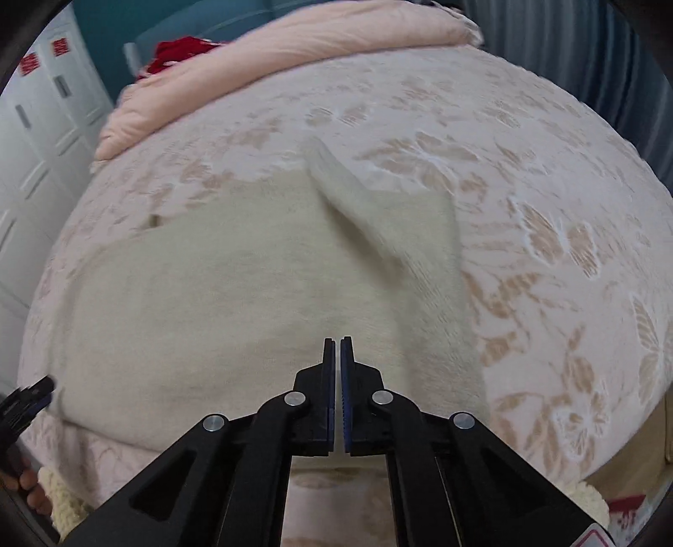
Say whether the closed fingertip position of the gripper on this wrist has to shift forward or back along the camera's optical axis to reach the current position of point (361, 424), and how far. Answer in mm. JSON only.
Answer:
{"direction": "back", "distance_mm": 61}

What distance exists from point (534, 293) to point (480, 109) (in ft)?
1.238

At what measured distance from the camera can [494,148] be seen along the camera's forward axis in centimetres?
26.9

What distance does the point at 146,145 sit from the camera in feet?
1.879

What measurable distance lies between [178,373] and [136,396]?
0.155 feet

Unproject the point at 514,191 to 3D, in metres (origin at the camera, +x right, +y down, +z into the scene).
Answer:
(0.190, -0.099, 0.223)

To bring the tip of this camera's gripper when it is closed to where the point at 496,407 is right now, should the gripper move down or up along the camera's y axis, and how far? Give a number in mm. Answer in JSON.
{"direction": "down", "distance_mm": 43}

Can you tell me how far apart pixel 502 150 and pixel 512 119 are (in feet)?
0.497

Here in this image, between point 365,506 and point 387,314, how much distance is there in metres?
0.125

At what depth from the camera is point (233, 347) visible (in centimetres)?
14.8

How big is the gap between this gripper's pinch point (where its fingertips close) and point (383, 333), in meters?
0.032

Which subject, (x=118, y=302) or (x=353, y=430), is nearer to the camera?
(x=353, y=430)

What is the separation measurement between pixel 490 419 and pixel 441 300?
0.278ft

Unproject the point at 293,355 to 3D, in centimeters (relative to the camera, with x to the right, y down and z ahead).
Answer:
(-2.6, 4.2, 14.5)

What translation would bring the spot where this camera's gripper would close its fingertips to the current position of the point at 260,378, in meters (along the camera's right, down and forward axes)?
(-0.045, 0.018, 0.009)

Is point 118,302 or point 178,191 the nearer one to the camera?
point 118,302

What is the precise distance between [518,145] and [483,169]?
118 millimetres

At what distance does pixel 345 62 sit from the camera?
61.8cm

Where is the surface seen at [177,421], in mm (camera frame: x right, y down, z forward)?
(-102, 88, 125)

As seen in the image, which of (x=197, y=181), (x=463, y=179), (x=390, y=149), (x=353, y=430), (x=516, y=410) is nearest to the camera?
(x=353, y=430)

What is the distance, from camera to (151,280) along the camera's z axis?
18.8 centimetres

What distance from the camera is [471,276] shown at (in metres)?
0.182

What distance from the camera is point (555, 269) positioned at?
0.553 feet

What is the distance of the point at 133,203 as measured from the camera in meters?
0.365

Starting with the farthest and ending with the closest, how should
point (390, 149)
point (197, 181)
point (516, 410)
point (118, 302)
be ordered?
1. point (197, 181)
2. point (390, 149)
3. point (118, 302)
4. point (516, 410)

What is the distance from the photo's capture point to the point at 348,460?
129 mm

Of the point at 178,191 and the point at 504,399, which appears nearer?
the point at 504,399
